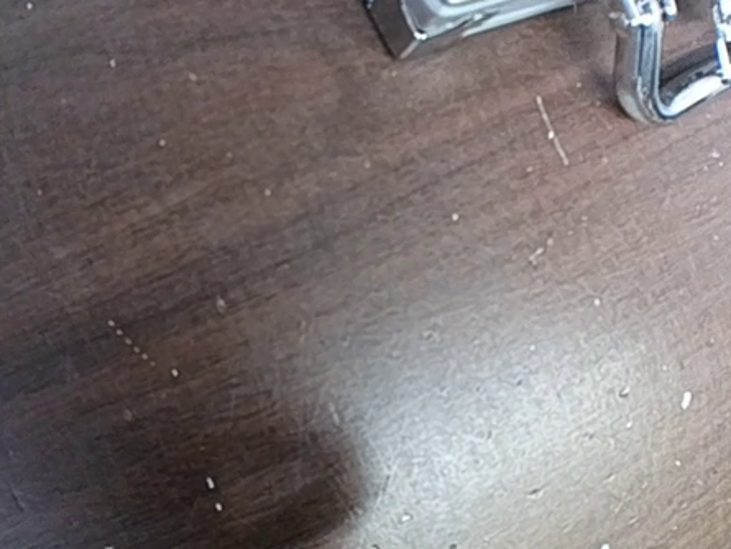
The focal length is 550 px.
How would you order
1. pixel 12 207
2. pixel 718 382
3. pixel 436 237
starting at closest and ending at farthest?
1. pixel 12 207
2. pixel 436 237
3. pixel 718 382

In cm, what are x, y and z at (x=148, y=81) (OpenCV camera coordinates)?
(-4.5, -4.1, 10.5)

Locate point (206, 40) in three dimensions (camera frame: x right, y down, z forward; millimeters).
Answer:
(-34, -50, 109)

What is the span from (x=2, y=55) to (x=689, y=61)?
0.613 ft

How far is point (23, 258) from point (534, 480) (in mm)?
129

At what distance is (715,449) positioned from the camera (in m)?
0.147

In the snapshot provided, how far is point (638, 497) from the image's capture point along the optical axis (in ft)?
0.453

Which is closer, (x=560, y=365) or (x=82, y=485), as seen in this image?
(x=82, y=485)

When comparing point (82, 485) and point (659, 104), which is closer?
point (82, 485)

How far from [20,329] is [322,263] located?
0.215ft

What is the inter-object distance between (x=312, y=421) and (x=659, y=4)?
0.125 metres

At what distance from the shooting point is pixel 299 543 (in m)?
0.113

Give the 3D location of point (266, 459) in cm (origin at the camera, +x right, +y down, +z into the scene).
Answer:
(-2.1, 3.9, 11.1)

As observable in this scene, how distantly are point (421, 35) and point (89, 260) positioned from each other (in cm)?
8.1

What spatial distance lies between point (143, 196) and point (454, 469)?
0.300 ft

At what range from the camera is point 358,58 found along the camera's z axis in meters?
0.117

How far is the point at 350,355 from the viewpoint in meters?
0.116

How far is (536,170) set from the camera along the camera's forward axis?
0.129 meters

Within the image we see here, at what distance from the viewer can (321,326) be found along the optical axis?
0.376ft

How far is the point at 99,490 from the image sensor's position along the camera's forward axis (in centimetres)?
10.2

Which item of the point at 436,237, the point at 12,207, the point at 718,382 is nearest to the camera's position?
the point at 12,207

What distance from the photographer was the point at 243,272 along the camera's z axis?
4.36 inches

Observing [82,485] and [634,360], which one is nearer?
[82,485]
